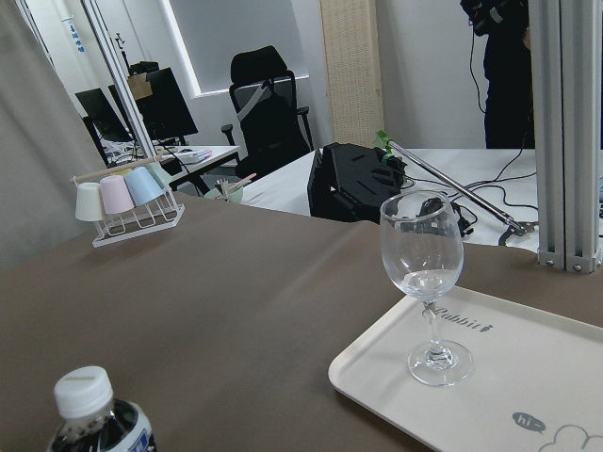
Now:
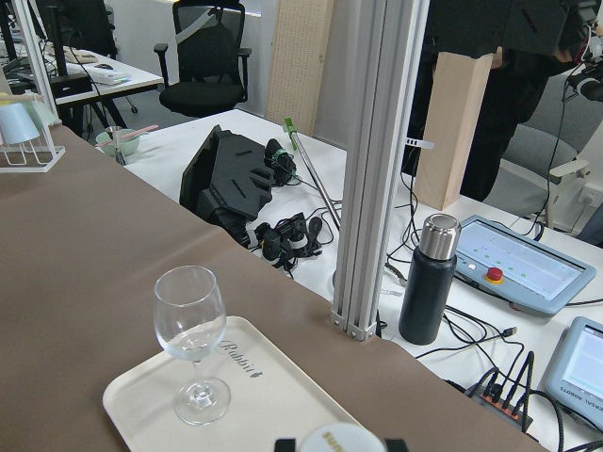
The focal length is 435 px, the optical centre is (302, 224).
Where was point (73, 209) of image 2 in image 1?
[214, 244]
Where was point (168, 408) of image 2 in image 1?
[404, 376]
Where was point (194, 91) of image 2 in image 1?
[264, 158]
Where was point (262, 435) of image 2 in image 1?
[530, 380]
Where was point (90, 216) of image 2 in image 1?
[233, 245]
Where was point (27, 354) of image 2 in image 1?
[228, 363]
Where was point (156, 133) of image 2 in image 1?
[254, 183]
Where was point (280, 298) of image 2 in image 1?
[466, 260]
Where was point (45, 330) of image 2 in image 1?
[236, 340]
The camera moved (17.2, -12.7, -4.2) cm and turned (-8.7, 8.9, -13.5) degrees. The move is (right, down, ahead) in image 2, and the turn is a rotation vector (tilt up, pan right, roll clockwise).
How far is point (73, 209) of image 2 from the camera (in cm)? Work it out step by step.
In image 1: (214, 244)
Lens distortion: small
With the camera's turn undone = (214, 244) rotated by (8.7, -8.9, 13.5) degrees = (146, 147)
Disparity in x = 146 - 73 = 73 px
Pixels from centre = 146 - 302 = -156 px
Depth = (focal length * move right - pixels from centre * move ahead) / disparity = (435 * 17.2 - (-156) * (-4.2)) / 73 = (7482 - 655.2) / 73 = 6826.8 / 73 = 93.5 cm
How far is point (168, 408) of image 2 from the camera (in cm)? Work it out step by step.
In image 1: (404, 376)
Lens distortion: small
With the camera's turn undone = (404, 376) rotated by (8.7, -8.9, 13.5) degrees = (304, 314)
Disparity in x = 304 - 168 = 136 px
Pixels from centre = 304 - 302 = 2 px
Depth = (focal length * move right - pixels from centre * move ahead) / disparity = (435 * 17.2 - 2 * (-4.2)) / 136 = (7482 - (-8.4)) / 136 = 7490.4 / 136 = 55.1 cm
